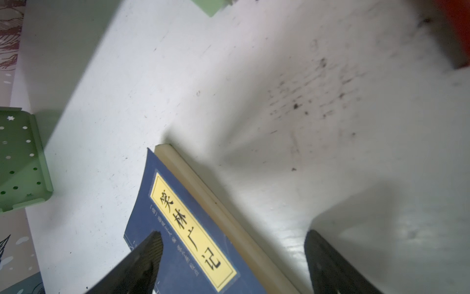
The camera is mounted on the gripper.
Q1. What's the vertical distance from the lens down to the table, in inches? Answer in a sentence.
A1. The camera is at 3.9 inches.

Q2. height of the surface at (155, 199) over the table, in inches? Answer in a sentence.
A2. It's 0.6 inches up.

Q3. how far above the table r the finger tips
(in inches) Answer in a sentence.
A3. The tips are 1.0 inches up.

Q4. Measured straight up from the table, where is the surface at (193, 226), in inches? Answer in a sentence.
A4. It's 0.6 inches up.

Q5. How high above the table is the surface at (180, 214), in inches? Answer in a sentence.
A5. It's 0.6 inches up.

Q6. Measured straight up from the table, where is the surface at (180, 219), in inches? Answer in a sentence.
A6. It's 0.6 inches up.

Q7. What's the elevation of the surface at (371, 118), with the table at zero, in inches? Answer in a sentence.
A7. Its height is 0.0 inches.

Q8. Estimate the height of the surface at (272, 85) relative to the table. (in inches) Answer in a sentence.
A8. It's 0.0 inches up.

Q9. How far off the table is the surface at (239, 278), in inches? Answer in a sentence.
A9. Its height is 0.6 inches.

